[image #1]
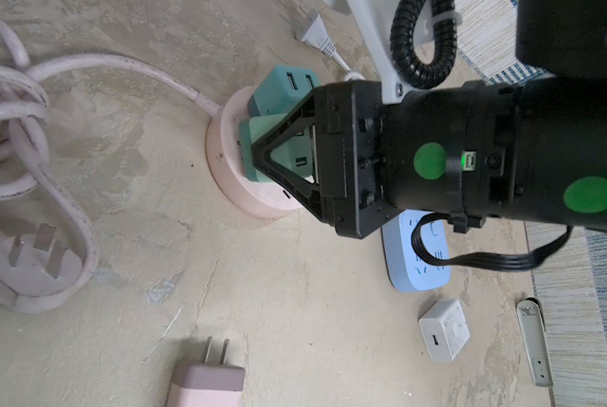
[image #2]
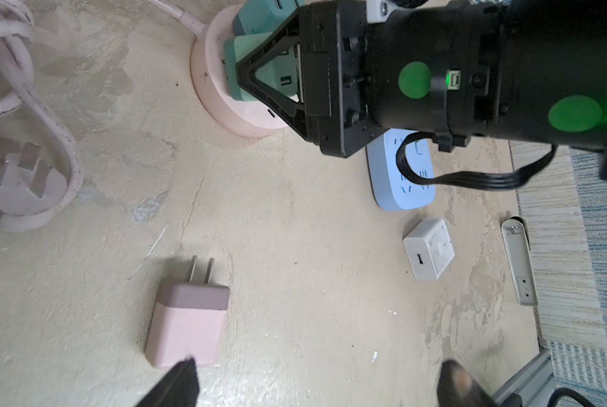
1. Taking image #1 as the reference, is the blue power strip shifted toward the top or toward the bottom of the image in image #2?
toward the top
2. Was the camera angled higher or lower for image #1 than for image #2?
higher
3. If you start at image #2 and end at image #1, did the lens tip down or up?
up
